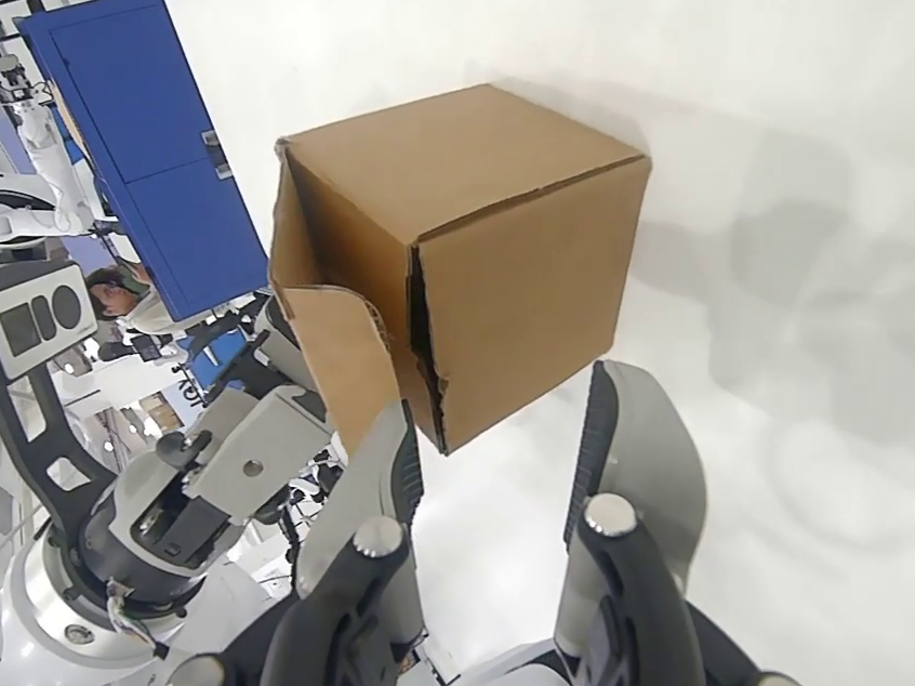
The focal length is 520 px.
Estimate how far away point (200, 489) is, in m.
0.15
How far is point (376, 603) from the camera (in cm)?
7.9
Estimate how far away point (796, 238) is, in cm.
12.9
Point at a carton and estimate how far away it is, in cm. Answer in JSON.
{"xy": [450, 250], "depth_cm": 11.4}
